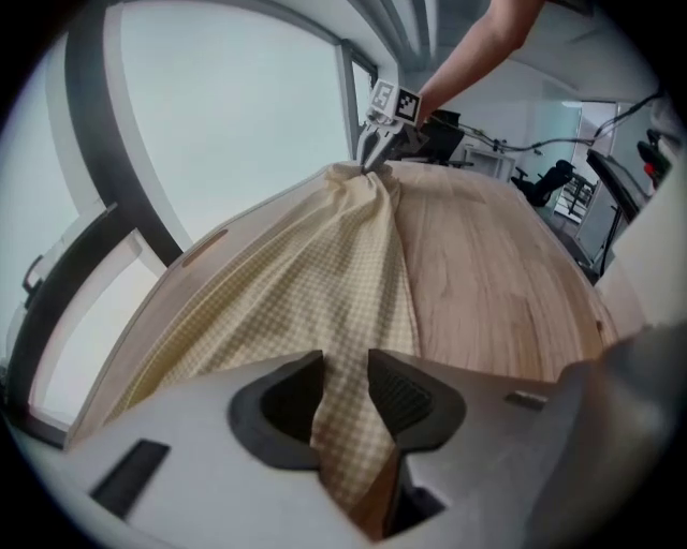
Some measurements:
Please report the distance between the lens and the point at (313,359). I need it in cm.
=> approximately 8.9 cm
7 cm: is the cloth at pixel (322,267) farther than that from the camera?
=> yes
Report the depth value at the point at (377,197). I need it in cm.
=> approximately 25.6 cm
